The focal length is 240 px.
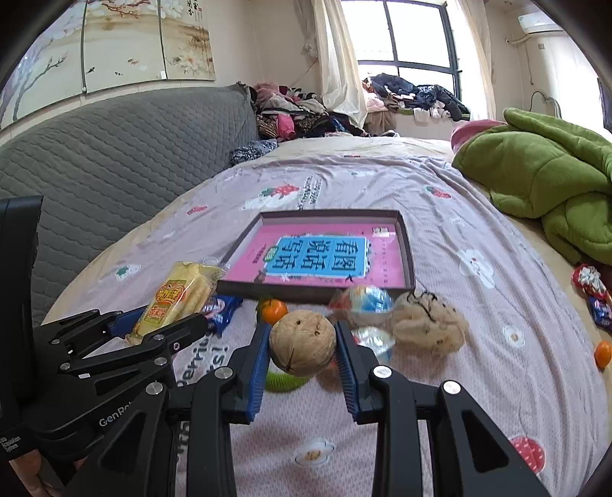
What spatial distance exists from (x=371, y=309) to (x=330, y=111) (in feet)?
7.516

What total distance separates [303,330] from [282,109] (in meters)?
2.047

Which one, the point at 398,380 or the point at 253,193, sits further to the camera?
the point at 253,193

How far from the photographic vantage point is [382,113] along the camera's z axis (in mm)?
2097

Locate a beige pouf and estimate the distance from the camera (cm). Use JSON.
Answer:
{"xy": [428, 323], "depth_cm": 18.9}

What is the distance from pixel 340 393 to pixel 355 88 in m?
2.633

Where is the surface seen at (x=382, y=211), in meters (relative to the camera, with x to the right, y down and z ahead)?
(0.158, -0.113, 0.442)

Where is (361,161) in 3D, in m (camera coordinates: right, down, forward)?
(0.217, -0.397, 0.801)

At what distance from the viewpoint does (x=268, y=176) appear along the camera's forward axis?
0.792 metres

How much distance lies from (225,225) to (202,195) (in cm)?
32.2

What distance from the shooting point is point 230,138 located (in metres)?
1.264

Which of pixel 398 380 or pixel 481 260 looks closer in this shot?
pixel 398 380

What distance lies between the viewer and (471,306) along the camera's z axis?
252mm

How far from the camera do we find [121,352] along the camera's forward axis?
3.49 inches

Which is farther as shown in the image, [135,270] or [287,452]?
[135,270]

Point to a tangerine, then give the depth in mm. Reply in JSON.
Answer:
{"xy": [272, 310], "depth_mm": 282}

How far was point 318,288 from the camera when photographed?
0.300 m

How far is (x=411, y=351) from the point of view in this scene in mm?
228

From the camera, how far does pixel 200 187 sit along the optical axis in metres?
0.925

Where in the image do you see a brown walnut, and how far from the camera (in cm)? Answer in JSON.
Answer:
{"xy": [302, 342], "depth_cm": 10.1}
